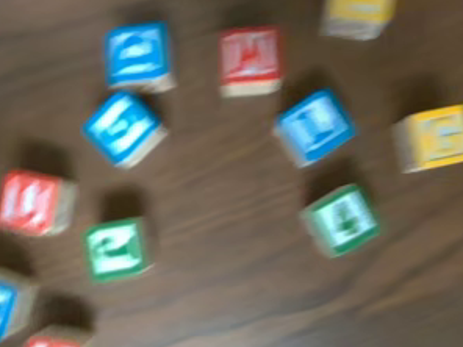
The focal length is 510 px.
Input: Would a gripper starting at the left edge of the image have more or less risk of hitting the blue cube at <315, 128> than one at the right edge?
Output: Less.
Input: Which half of a mirrored copy of this photo contains the blue cube at <315, 128>, left or right?
Output: Left.
